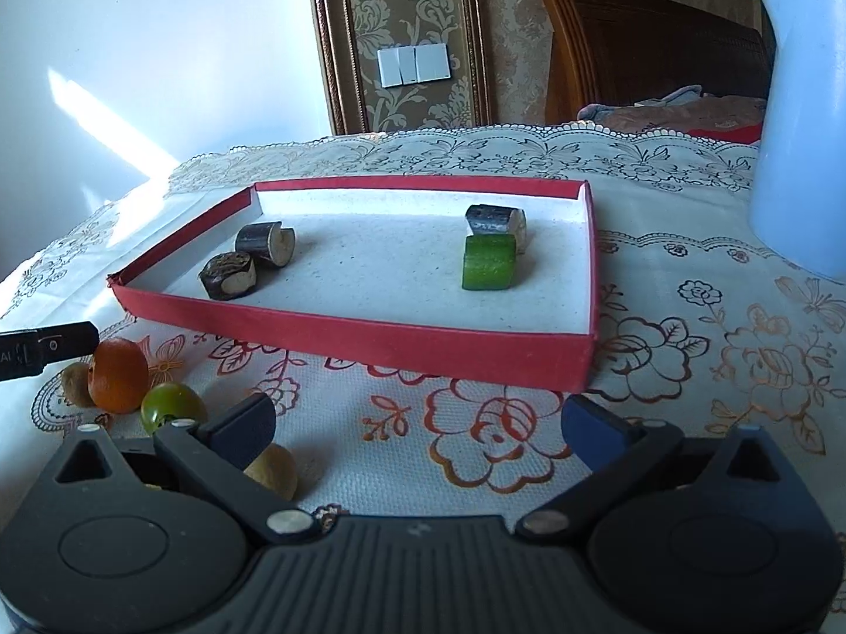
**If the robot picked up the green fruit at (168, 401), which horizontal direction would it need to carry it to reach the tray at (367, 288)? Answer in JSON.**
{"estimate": "right"}

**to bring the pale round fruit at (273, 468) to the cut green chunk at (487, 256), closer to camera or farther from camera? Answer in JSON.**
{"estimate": "farther"}

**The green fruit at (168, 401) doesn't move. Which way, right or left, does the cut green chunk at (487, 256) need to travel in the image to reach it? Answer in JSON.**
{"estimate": "left"}

